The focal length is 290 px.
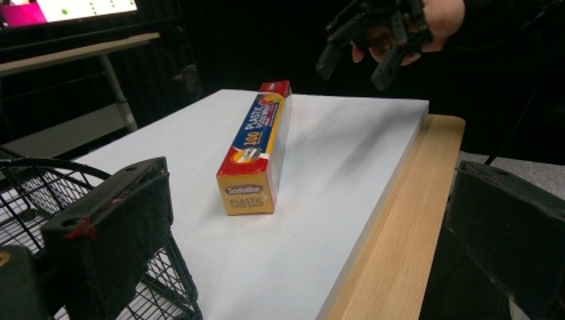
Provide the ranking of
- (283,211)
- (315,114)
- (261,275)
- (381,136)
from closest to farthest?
(261,275) → (283,211) → (381,136) → (315,114)

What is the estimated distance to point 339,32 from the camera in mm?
360

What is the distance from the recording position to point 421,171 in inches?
14.54

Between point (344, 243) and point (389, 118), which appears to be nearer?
point (344, 243)

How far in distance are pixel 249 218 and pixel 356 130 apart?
0.239m

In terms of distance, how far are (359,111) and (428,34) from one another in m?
0.238

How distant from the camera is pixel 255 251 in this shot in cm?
26.6

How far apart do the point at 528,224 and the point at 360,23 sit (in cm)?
33.6

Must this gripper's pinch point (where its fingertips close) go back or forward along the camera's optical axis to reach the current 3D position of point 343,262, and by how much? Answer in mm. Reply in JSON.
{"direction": "forward", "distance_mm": 128}

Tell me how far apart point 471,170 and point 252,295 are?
0.194m

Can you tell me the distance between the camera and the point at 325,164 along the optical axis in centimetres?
38.0

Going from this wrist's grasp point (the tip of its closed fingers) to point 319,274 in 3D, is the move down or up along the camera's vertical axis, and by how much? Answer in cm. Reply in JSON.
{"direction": "down", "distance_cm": 8.5}

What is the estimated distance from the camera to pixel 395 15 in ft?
1.025

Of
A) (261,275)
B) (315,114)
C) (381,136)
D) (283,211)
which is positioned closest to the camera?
(261,275)

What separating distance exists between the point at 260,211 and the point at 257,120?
14.7 cm

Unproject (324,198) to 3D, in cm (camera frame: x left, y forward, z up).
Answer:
(-4.6, 31.9, -4.1)

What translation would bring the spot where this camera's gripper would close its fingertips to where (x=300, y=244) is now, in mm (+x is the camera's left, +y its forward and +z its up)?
(-7, 151, -70)

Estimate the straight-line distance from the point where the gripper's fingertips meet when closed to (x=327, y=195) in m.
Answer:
0.216

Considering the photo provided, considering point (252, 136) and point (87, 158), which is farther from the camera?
point (87, 158)

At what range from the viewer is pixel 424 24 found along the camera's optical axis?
11.69 inches

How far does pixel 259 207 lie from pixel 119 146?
14.53 inches

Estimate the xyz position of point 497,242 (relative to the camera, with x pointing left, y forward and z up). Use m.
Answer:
(-0.055, 0.073, -0.021)

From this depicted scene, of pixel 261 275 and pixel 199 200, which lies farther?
pixel 199 200

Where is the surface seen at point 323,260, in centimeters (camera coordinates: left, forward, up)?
(-3.4, 24.6, -8.5)

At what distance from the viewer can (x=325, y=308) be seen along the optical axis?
215 millimetres

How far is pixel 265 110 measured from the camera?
0.436 m

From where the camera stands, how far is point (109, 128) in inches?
61.02
